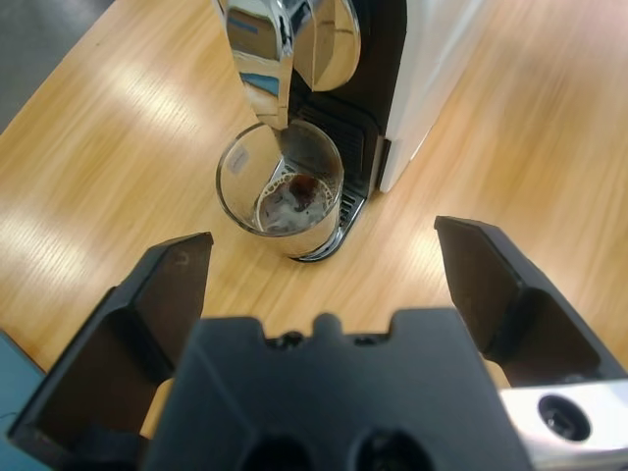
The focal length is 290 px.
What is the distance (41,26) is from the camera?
4.475 feet

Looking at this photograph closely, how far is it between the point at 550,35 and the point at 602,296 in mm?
274

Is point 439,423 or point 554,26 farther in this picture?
point 554,26

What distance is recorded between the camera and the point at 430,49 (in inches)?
4.72

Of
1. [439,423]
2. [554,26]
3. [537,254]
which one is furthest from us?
[554,26]

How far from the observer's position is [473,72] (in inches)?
11.60

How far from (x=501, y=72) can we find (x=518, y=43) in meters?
0.043

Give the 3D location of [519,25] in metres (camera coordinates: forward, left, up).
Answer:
(0.304, -0.214, 0.246)

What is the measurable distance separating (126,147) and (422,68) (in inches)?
12.10

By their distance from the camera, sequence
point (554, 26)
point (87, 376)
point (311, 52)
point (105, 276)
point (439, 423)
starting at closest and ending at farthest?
point (439, 423) → point (87, 376) → point (311, 52) → point (105, 276) → point (554, 26)

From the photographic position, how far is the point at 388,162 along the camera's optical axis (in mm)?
210

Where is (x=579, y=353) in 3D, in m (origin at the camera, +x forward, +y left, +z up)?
(0.062, -0.056, -0.021)

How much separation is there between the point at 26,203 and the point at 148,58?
0.675ft

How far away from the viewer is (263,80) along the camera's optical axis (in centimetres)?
11.8

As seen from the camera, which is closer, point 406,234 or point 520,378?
point 520,378

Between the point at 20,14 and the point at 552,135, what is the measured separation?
95.72 inches

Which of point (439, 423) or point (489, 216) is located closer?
point (439, 423)

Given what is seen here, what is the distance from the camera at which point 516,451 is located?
0.126 feet

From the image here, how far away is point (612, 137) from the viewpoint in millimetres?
269

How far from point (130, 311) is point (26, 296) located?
31.5 cm

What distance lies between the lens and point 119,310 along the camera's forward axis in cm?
7.0

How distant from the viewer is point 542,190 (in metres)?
0.262

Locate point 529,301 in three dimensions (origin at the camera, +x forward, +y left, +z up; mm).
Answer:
(74, -53, -12)
